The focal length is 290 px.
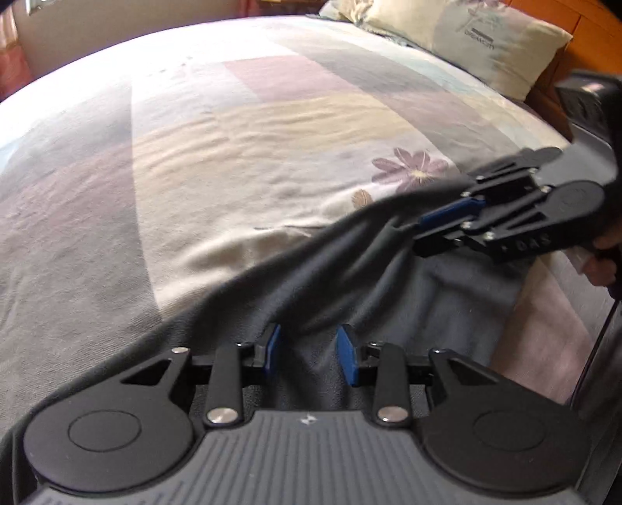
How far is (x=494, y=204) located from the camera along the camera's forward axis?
196 millimetres

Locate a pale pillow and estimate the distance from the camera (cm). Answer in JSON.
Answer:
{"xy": [466, 39], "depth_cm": 57.1}

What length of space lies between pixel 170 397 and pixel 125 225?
193 millimetres

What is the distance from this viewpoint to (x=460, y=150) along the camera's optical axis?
33.3cm

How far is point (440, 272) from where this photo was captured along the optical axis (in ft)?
0.69

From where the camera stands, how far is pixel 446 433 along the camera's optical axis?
0.161 ft

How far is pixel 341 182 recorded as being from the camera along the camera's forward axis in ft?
0.87

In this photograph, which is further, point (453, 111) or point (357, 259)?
point (453, 111)

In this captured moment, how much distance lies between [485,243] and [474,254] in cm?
8.7

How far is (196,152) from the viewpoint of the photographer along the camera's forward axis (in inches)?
10.45

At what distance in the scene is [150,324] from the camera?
16.3 centimetres

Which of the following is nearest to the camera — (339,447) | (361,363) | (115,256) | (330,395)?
(339,447)

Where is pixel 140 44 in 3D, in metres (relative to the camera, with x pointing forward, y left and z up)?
(0.606, 0.530, 0.690)

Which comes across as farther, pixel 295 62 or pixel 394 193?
pixel 295 62

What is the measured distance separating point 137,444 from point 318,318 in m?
0.14

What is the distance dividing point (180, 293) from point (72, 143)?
1.015 ft

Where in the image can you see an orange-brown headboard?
(560, 23)

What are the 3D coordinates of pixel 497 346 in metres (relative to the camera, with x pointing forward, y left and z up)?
(0.179, -0.143, -0.064)

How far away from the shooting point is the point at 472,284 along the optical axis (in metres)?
0.21
